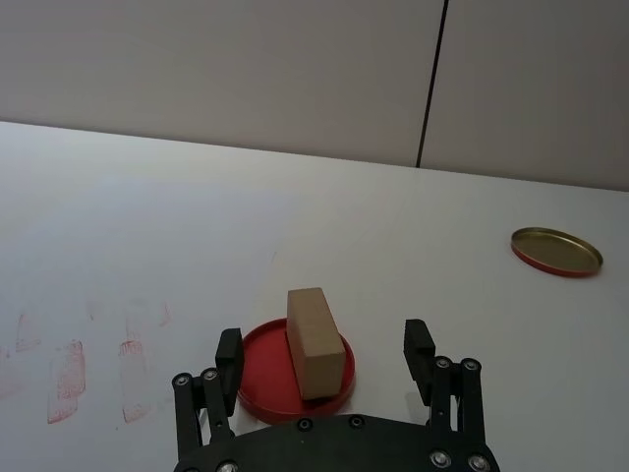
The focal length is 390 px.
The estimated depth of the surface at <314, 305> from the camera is 189 mm.
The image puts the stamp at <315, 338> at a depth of 170 mm.
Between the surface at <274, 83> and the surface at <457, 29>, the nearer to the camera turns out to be the surface at <457, 29>.
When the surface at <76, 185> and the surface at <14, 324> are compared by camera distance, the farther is the surface at <76, 185>.
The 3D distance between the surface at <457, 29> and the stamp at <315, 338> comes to 370 mm.
